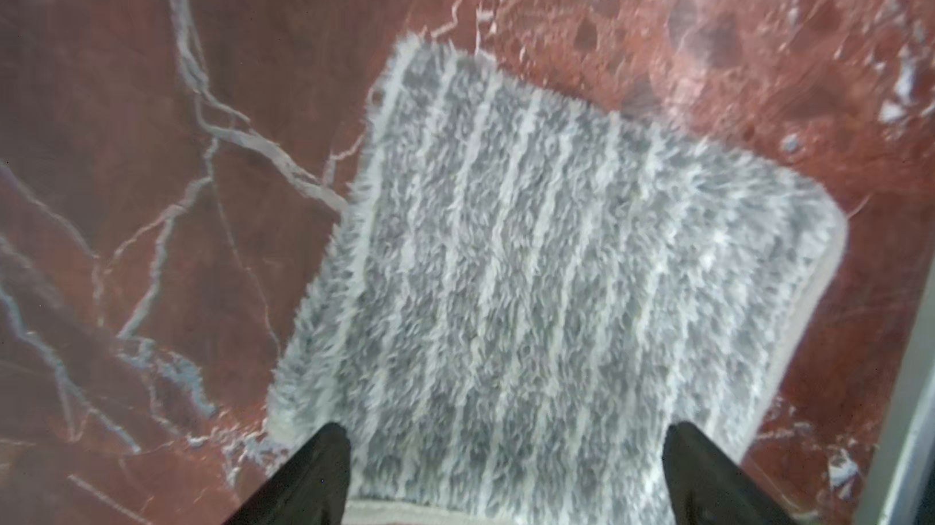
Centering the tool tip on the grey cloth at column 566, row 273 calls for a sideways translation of 18 millimetres to the right.
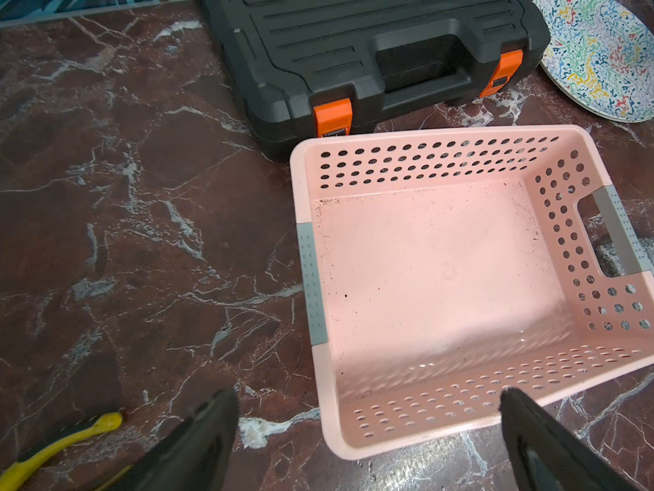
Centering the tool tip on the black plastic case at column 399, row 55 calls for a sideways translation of 34 millimetres to the right.
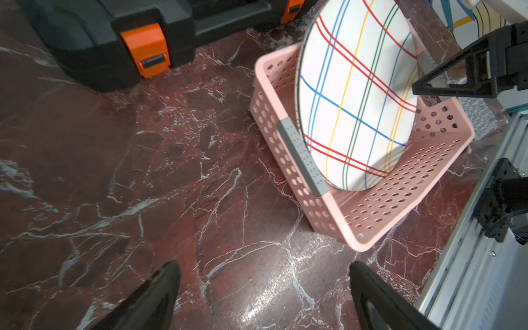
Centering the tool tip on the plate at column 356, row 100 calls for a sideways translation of 129 millimetres to the right.
